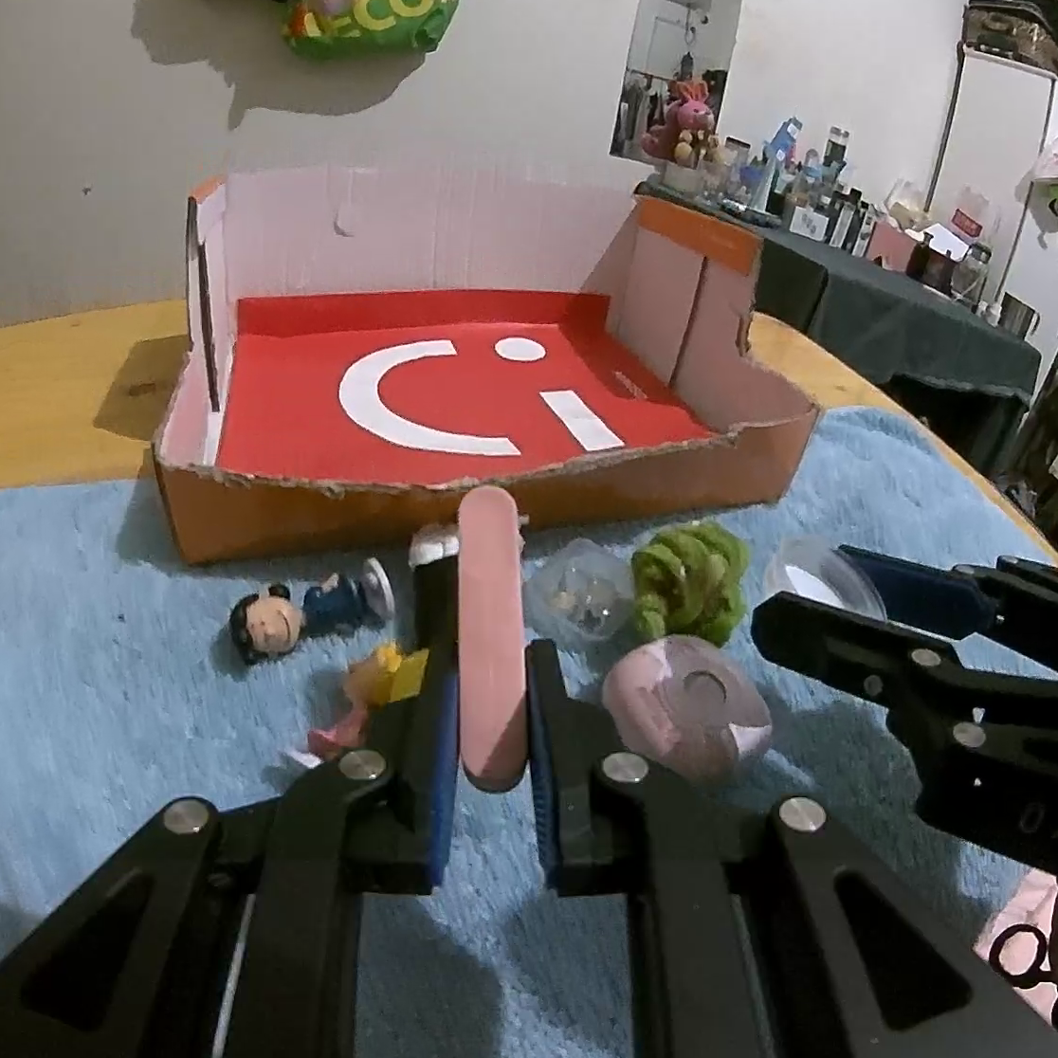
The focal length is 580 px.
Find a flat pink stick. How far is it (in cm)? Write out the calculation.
Location: (489, 639)
Edges: (457, 640), (526, 639)
Apparent size = √((526 − 457)² + (640 − 639)²) = 69 px
Physical size ≈ 1.3 cm
Depth = focal length × physical size / apparent size = 580 × 1.3 / 69 = 10.9 cm
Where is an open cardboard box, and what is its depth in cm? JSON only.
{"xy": [396, 512], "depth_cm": 18.7}
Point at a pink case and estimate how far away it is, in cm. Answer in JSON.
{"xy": [686, 710], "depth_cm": 14.6}
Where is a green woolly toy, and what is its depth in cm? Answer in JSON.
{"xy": [691, 582], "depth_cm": 17.2}
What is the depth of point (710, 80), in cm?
110.3
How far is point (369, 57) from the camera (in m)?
0.931
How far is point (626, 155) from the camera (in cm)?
123.1
